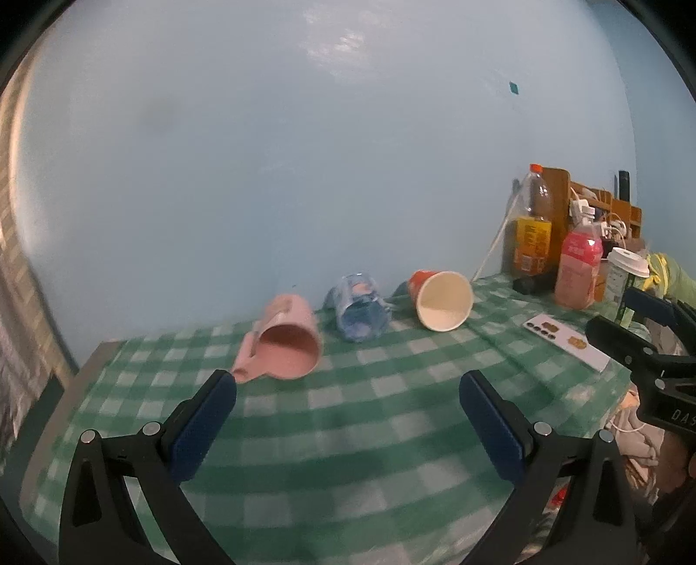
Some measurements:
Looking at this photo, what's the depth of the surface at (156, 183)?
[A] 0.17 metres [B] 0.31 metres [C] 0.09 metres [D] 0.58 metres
[B] 0.31 metres
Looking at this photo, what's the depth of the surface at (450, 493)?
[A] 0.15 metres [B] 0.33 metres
[A] 0.15 metres
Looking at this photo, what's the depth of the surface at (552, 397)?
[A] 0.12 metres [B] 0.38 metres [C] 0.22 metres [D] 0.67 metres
[C] 0.22 metres
